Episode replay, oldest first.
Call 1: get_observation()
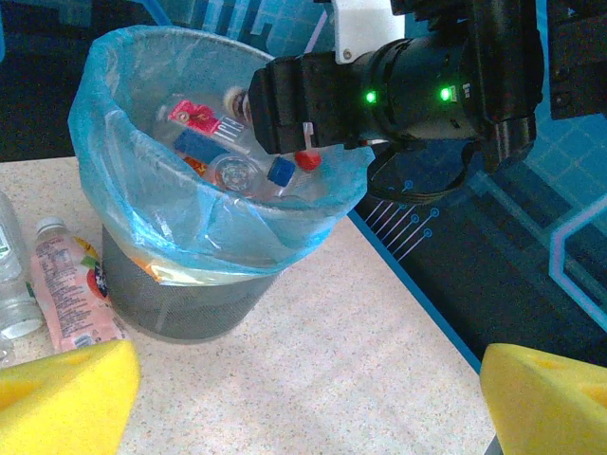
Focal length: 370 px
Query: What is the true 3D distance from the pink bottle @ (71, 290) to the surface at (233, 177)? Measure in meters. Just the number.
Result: 0.208
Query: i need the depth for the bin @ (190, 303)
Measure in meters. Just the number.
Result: 0.380
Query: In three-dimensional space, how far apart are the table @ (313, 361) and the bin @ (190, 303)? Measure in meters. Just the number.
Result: 0.224
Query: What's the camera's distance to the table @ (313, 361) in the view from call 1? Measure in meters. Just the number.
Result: 0.525
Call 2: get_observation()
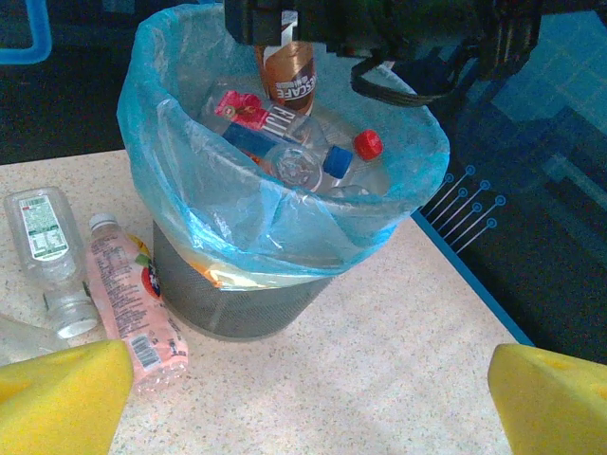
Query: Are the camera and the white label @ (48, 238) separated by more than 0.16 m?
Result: yes
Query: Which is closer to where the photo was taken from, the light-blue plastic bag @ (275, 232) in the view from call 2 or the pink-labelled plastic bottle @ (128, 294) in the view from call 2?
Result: light-blue plastic bag
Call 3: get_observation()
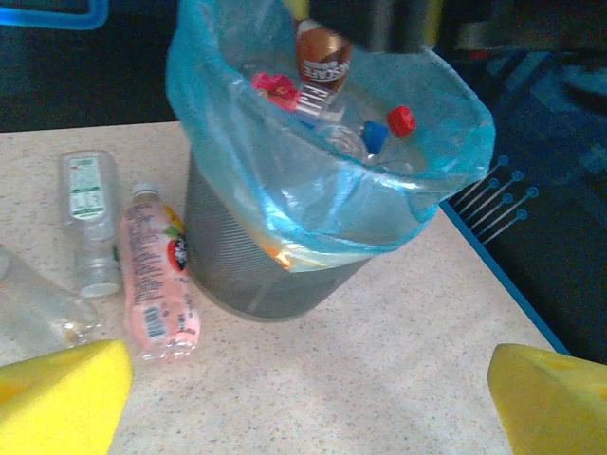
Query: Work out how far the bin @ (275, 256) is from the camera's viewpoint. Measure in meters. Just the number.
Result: 0.246
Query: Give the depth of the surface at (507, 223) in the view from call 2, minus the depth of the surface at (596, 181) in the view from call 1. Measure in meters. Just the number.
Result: 0.118
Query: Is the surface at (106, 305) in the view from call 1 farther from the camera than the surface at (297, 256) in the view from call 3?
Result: yes
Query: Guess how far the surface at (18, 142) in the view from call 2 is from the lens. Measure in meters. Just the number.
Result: 0.468
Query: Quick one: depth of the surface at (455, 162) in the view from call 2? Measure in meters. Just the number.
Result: 0.667
